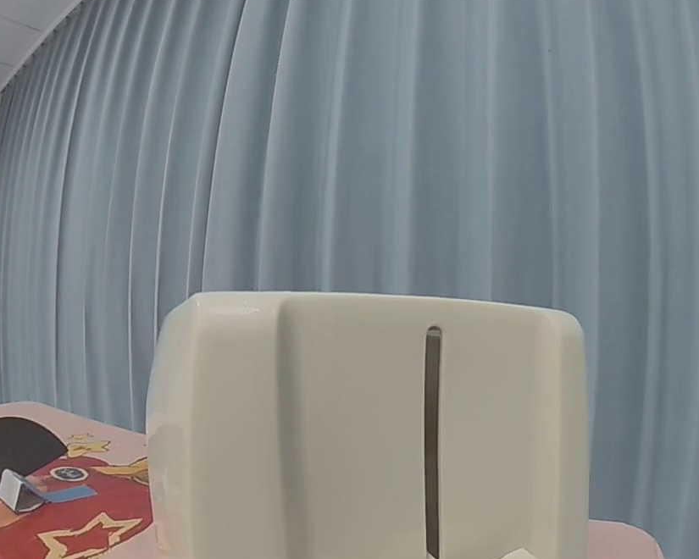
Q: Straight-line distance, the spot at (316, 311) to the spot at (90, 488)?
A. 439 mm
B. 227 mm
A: A.
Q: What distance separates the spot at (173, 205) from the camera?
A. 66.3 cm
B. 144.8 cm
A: B.
